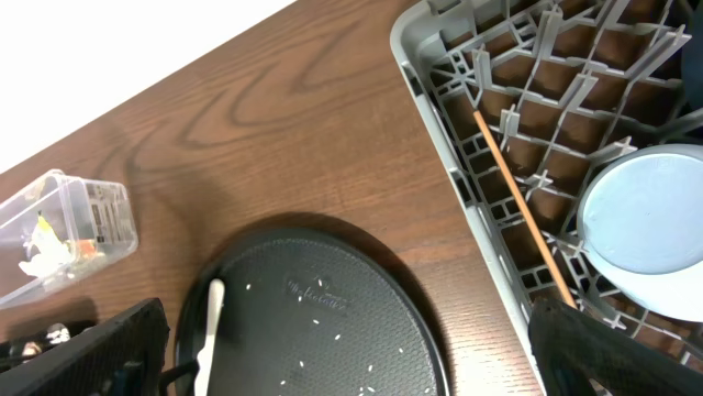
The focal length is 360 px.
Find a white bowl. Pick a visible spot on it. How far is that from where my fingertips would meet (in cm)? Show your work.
Where the fingertips would meet: pixel (347, 327), depth ≈ 9.5 cm
White bowl: pixel (640, 208), depth ≈ 23.0 cm
Forward = object depth - fingertip depth = 23.0 - 9.5 = 13.5 cm
Right of the fingertips ≈ 19.1 cm
Down from the fingertips ≈ -2.7 cm
Total distance = sqrt(forward^2 + right^2 + down^2) = sqrt(13.5^2 + 19.1^2 + (-2.7)^2) = 23.5 cm
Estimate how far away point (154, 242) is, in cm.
52.7
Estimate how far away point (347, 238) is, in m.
0.408
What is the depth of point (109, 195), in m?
0.521
